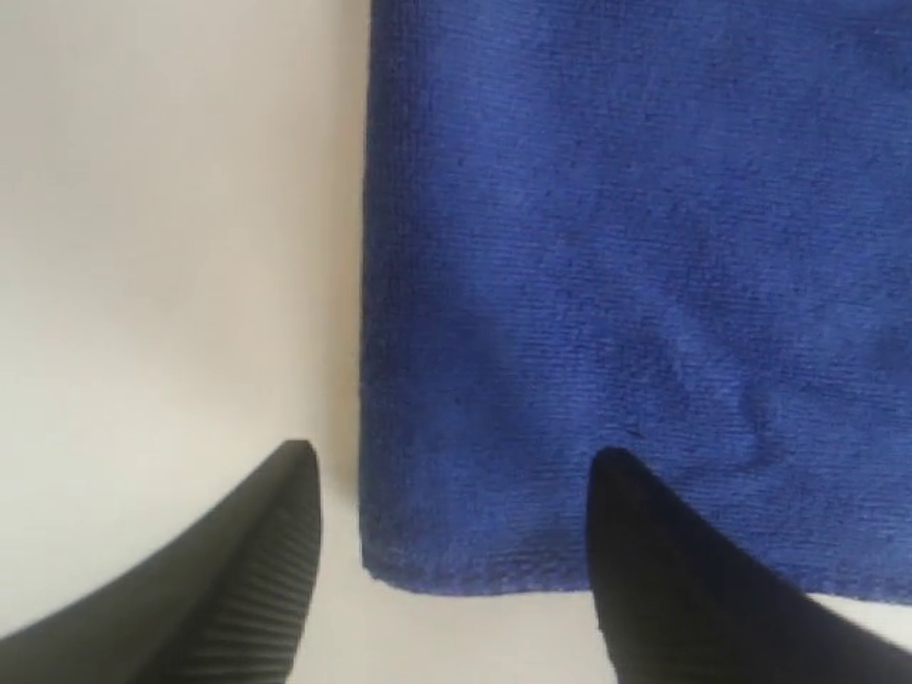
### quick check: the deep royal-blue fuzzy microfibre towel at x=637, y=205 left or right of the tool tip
right

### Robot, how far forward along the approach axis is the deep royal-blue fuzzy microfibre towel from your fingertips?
approximately 25 millimeters

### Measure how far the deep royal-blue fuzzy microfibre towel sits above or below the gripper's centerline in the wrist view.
up: 45 millimeters

